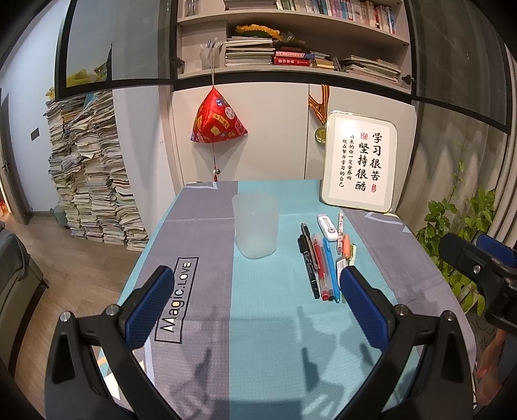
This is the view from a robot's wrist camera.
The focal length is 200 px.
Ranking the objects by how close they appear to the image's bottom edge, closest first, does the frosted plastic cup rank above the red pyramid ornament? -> yes
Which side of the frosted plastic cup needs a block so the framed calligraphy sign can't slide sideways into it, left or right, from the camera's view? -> right
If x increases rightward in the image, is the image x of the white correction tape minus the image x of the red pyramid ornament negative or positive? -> positive
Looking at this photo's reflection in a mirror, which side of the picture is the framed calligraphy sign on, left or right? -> left
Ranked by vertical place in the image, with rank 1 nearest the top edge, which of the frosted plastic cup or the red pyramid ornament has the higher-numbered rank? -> the frosted plastic cup
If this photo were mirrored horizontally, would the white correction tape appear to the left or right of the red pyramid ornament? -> left
